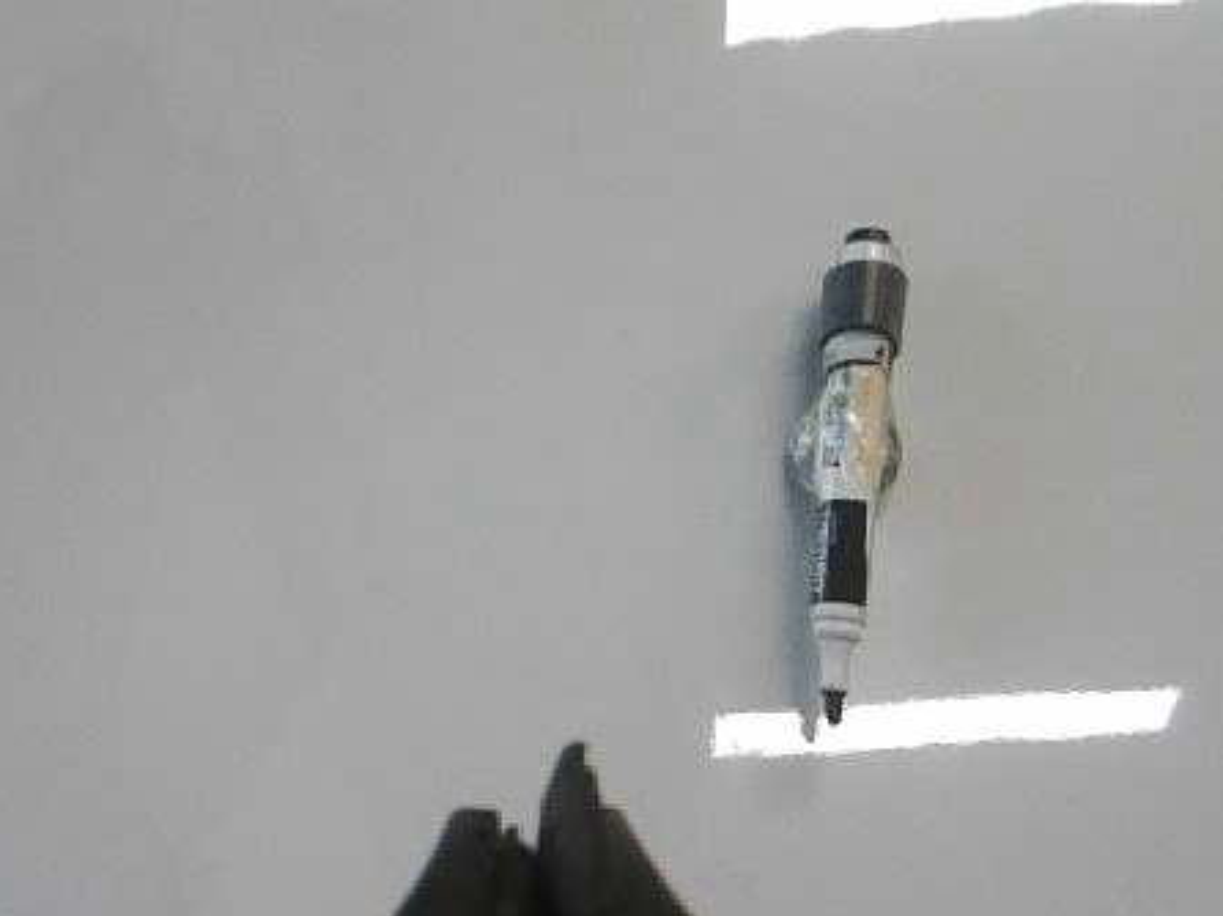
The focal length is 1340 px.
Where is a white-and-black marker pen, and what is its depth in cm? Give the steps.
Position in the image: (848, 445)
Edges: (832, 722), (856, 232)
Span in pixels = sqrt((856 - 832)^2 + (722 - 232)^2) = 491 px
Physical span ≈ 13.2 cm
Distance = focal length * physical span / span in pixels = 1340 * 13.2 / 491 = 36.0 cm
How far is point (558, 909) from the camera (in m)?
0.110
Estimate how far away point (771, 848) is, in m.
0.362
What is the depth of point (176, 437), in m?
0.398
